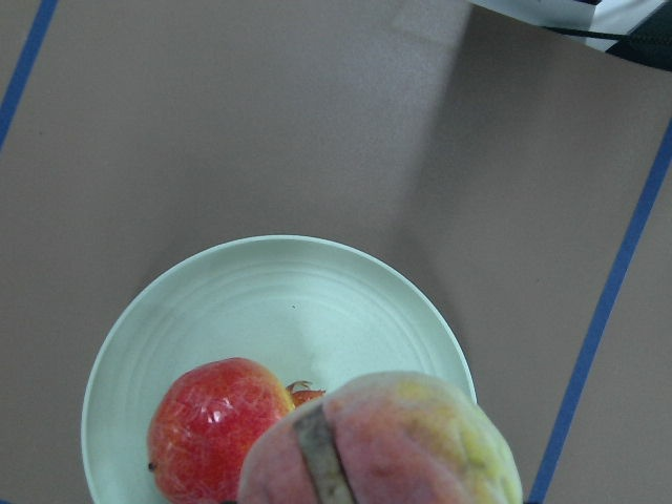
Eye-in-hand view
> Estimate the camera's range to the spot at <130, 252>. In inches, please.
Approximately 12.2 inches
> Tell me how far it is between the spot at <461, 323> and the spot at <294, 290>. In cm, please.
Approximately 11.0 centimeters
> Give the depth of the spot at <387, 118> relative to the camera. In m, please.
Approximately 0.312 meters
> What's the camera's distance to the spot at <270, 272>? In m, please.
Approximately 0.298 meters
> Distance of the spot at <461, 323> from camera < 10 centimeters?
No
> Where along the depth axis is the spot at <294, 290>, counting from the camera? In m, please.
Approximately 0.304 meters
